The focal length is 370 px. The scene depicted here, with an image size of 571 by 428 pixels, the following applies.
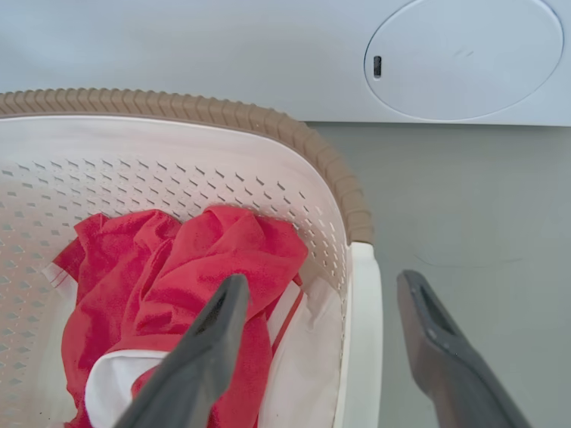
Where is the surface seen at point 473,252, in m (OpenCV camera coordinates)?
(0.128, 0.027, 0.242)

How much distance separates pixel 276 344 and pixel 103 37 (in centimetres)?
20.1

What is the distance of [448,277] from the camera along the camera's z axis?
0.24m

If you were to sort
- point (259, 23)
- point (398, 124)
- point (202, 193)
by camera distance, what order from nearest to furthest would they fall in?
point (259, 23) → point (202, 193) → point (398, 124)

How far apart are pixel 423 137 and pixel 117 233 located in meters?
0.24

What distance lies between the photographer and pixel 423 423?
218 mm

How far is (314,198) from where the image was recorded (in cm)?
17.4

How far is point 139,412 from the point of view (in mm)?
63

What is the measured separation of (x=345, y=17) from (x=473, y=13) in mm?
58

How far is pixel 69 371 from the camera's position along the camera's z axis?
264 mm

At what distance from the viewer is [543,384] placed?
20.9 centimetres

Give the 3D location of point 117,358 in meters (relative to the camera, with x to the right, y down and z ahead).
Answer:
(-0.078, 0.068, 0.177)

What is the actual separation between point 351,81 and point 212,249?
0.13 meters

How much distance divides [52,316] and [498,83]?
357mm

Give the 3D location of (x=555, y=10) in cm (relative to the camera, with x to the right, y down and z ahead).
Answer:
(11.7, -8.9, 14.9)

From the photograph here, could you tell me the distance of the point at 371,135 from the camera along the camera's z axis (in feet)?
0.93

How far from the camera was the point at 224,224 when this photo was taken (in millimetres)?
212

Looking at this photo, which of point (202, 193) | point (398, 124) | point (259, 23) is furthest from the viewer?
point (398, 124)

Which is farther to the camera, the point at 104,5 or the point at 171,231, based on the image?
the point at 171,231

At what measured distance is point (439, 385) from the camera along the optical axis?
0.07 meters

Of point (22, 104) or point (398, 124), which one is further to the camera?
point (398, 124)

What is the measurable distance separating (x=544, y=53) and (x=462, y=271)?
137mm
